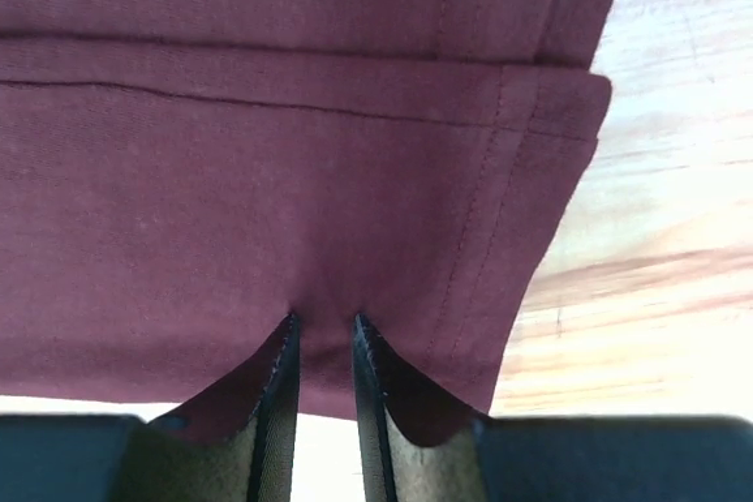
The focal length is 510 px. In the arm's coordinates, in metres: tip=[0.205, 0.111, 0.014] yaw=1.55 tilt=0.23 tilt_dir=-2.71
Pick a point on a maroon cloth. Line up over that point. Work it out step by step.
Maroon cloth: pixel (170, 159)
Spot straight below the gripper: (326, 330)
Gap right in the image: about -0.035 m
Gap up in the image: about 0.054 m
Image right, in the arm's axes = (cos(yaw), sin(yaw)) = (cos(1.55), sin(1.55)) = (0.021, 1.000)
Image up, in the arm's axes = (-sin(yaw), cos(yaw)) = (-1.000, 0.021)
Move = gap right * image right + gap up * image up = -0.035 * (0.021, 1.000) + 0.054 * (-1.000, 0.021) = (-0.055, -0.034) m
Target = tip + move = (0.205, 0.111) + (-0.055, -0.034) = (0.150, 0.077) m
Length of the move = sqrt((-0.055)^2 + (-0.034)^2) = 0.065 m
Already lined up (within 0.02 m)? 0.065 >= 0.02, so no
